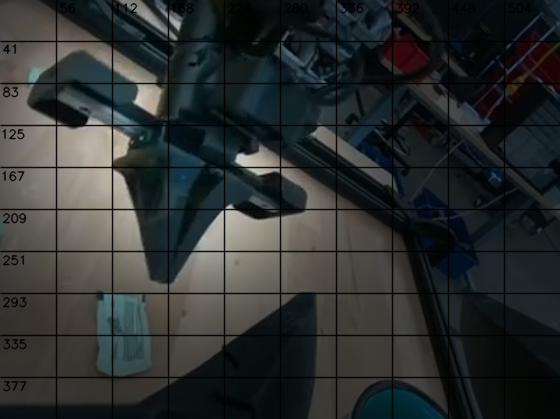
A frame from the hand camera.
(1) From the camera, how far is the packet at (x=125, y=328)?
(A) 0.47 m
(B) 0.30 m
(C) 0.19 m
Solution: B
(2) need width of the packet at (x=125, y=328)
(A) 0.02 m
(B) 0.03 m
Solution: B
